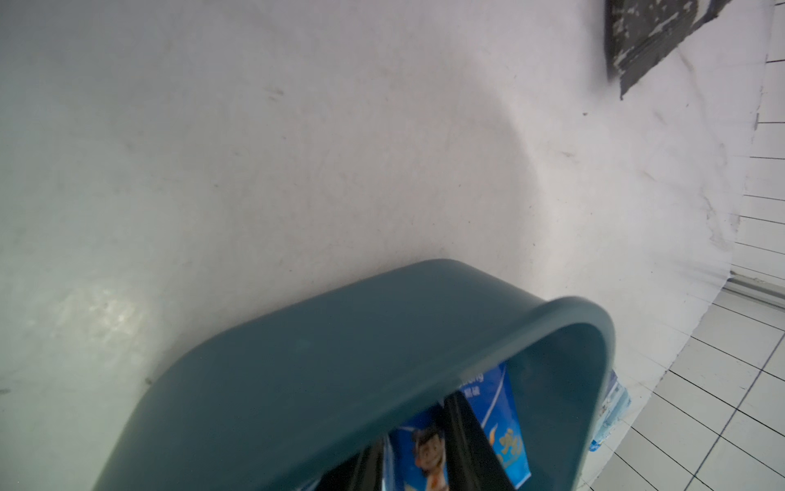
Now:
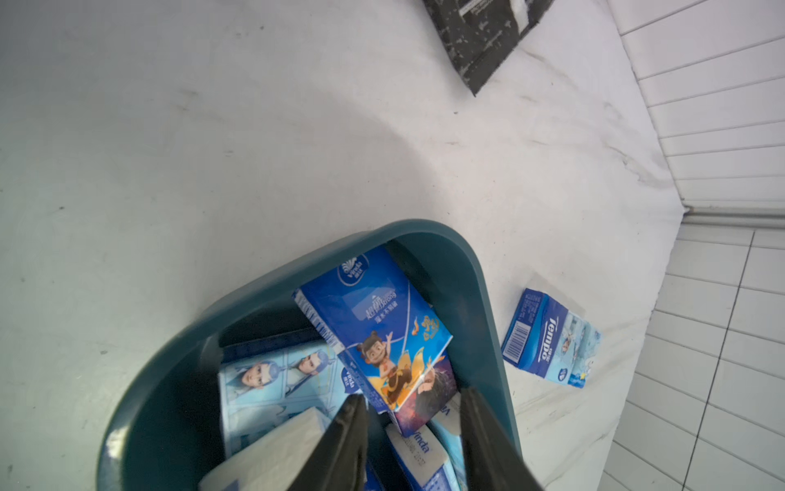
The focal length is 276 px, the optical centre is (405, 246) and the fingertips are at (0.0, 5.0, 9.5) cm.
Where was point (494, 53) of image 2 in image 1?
[660, 43]
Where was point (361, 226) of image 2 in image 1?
[434, 247]
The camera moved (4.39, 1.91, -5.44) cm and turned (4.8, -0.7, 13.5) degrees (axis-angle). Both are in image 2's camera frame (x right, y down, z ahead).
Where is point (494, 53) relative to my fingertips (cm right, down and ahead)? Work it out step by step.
Same point in image 1: (660, 43)
Lens distortion: small
Without the rotation = (660, 43) rotated by (-4.8, 0.7, -13.5) degrees = (601, 25)
Disparity in x = 601 − 494 = 107 px
Pixels from centre = 601 − 405 = 196 px
Depth = (focal length × move right − pixels from centre × move ahead) / disparity = (276 × 4.39 − 196 × (-5.44)) / 107 = (1211.64 − (-1066.24)) / 107 = 2277.88 / 107 = 21.3 cm
Right of the camera ≈ 6.8 cm
Down from the camera ≈ -13.9 cm
From the fingertips = (right, down, depth) − fingertips = (6.8, -13.9, 21.3) − (0.0, 5.0, 9.5) = (6.8, -18.9, 11.8) cm
Between the fingers? no
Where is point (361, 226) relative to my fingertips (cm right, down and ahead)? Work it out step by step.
Same point in image 1: (434, 247)
Lens distortion: small
Without the rotation = (434, 247) rotated by (-4.8, 0.7, -13.5) degrees = (440, 263)
Disparity in x = 440 − 361 = 79 px
Pixels from centre = 440 − 405 = 35 px
Depth = (focal length × move right − pixels from centre × move ahead) / disparity = (276 × 4.39 − 35 × (-5.44)) / 79 = (1211.64 − (-190.4)) / 79 = 1402.04 / 79 = 17.7 cm
Right of the camera = (x − centre x) × depth / focal length = (361 − 405) × 17.7 / 276 = -2.8 cm
Down from the camera = (y − centre y) × depth / focal length = (226 − 246) × 17.7 / 276 = -1.3 cm
From the fingertips = (right, down, depth) − fingertips = (-2.8, -1.3, 17.7) − (0.0, 5.0, 9.5) = (-2.8, -6.3, 8.2) cm
Between the fingers? no
